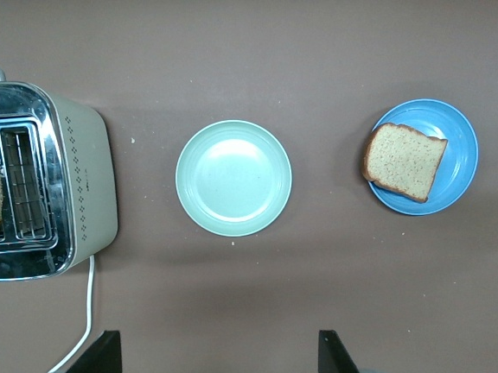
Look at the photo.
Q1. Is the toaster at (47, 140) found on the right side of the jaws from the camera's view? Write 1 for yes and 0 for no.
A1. 0

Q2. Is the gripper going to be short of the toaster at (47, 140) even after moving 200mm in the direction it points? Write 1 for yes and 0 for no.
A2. 1

